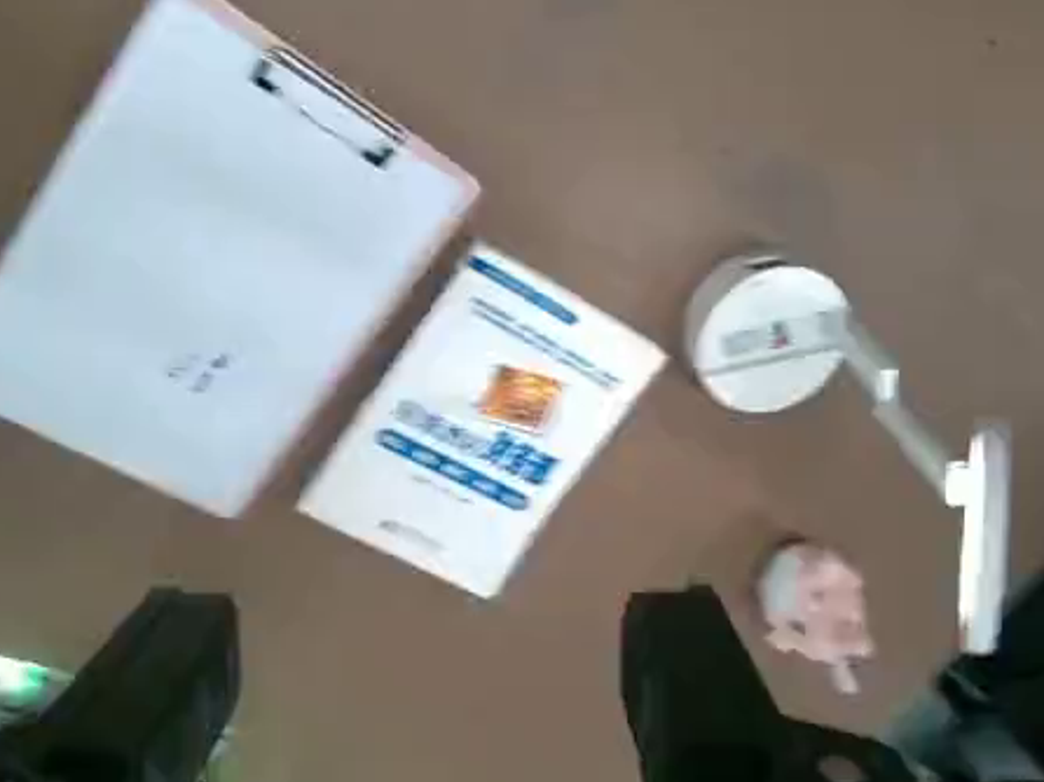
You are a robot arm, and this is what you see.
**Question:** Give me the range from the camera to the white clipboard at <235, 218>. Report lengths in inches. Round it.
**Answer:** Close to 22 inches.

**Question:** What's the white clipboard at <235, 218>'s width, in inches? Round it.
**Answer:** Looks like 9 inches.

